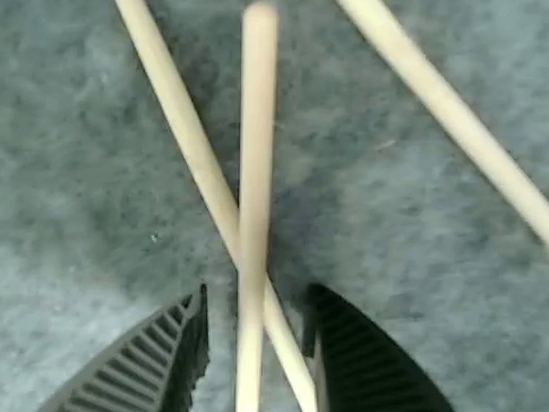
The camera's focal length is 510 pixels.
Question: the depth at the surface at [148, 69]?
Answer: Around 0.087 m

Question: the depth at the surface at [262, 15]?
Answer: Around 0.083 m

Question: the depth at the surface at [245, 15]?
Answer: Around 0.085 m

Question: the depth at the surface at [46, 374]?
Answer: Around 0.120 m

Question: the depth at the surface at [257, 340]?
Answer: Around 0.115 m

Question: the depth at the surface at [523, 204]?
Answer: Around 0.105 m

